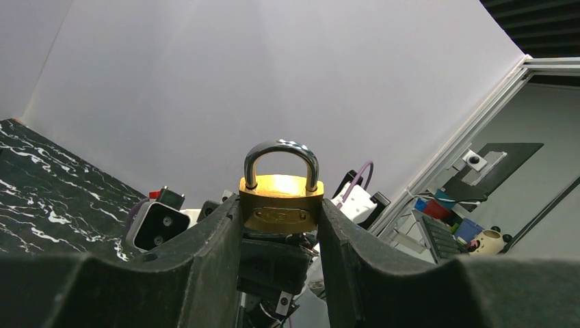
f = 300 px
Could a parallel gripper set to 3 inches close around the brass padlock located at (280, 198)? (Y/N)
Y

How far from the camera would you say the brass padlock located at (280, 198) is, in inches? Round it. Spell it out.
five inches

